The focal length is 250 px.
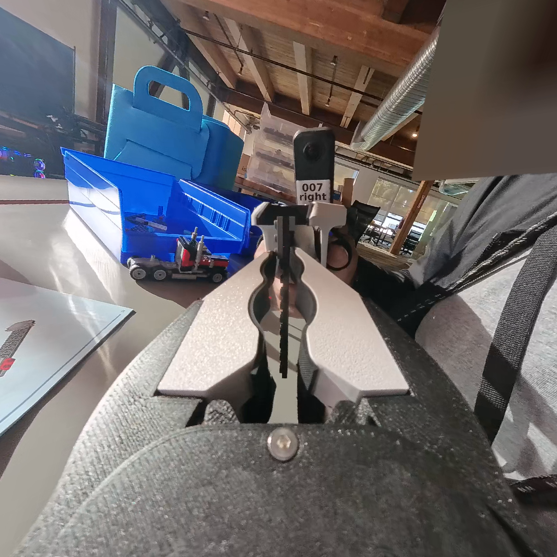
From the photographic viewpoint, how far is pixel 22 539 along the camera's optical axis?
0.345 feet

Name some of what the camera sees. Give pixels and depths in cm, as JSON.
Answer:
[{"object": "dark lego strip", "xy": [284, 333], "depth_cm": 14.1}, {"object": "toy truck", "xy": [179, 263], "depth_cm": 34.6}, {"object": "table", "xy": [46, 238], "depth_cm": 34.4}, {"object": "blue bin", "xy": [116, 200], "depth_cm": 31.0}]

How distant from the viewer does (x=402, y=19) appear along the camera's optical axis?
114.77 inches

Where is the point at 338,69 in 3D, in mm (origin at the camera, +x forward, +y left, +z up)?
(4641, -1149, 3980)

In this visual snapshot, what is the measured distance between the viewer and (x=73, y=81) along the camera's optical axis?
11.698ft

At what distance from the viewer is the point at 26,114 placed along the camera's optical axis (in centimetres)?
311.5

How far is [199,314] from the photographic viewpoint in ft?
0.29

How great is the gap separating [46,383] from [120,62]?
6.15 m

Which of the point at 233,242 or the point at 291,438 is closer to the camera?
the point at 291,438

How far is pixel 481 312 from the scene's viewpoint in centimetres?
18.9

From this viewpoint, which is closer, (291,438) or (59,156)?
(291,438)

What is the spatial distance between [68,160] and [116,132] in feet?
1.04

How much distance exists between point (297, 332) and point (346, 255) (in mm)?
137

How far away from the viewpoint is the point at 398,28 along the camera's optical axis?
294.3cm

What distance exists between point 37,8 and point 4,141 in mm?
2025

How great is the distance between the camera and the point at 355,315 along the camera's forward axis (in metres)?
0.09

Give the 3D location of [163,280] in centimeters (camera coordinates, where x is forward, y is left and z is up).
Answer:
(34.2, 15.8, -0.3)

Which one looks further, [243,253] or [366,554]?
[243,253]
